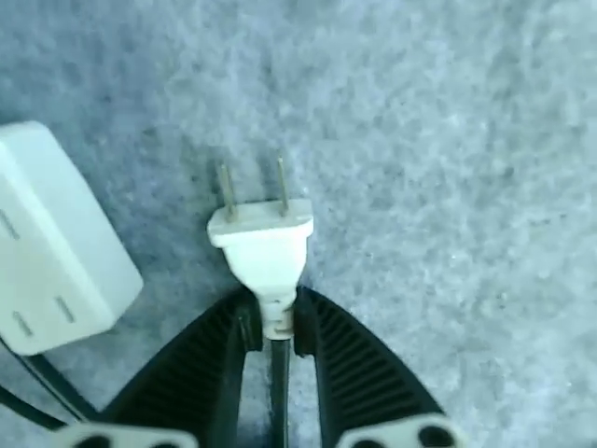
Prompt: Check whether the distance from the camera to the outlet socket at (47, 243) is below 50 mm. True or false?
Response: False

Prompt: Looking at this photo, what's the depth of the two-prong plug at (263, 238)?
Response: 102 mm

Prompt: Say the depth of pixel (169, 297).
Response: 120 mm

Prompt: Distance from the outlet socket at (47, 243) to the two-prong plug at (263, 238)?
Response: 47 mm

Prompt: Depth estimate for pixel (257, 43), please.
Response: 89 mm

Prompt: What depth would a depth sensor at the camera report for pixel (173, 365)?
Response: 93 mm

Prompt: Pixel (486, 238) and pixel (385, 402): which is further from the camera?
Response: Pixel (486, 238)

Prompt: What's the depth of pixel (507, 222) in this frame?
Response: 106 mm

